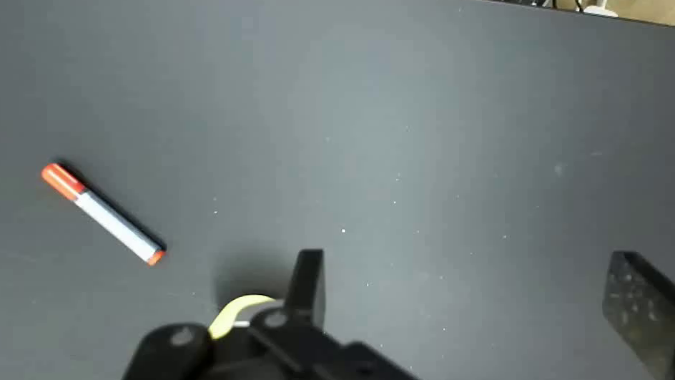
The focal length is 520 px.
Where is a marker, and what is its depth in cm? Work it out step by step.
Position in the image: (104, 215)
Opposite edges: (45, 167), (158, 259)
Size in pixels = √((158 − 45)² + (259 − 167)²) = 146 px
Real size ≈ 13.0 cm
Distance from the camera = focal length × real size ÷ size in pixels = 520 × 13.0 ÷ 146 = 46.3 cm
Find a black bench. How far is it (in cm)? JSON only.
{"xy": [446, 127], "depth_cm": 43.8}
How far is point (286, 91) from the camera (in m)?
0.440
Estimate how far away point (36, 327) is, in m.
0.570
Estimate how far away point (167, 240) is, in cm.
51.0
